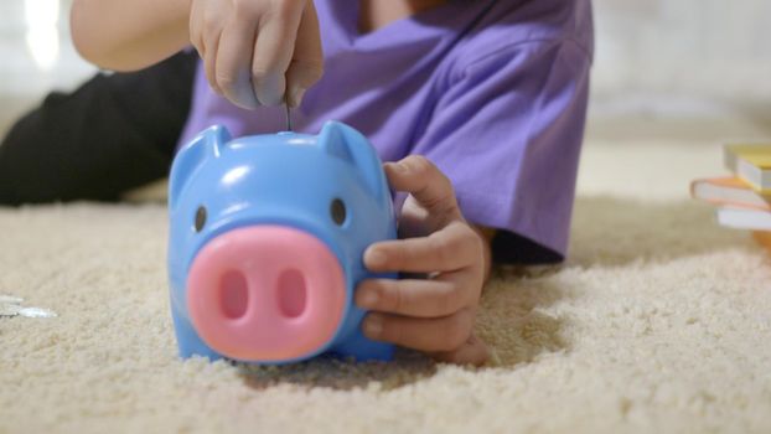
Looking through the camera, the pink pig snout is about 57 cm away.
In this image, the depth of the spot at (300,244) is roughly 57 cm.
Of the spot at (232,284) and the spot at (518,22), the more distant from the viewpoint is the spot at (518,22).
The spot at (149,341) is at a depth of 67 cm.
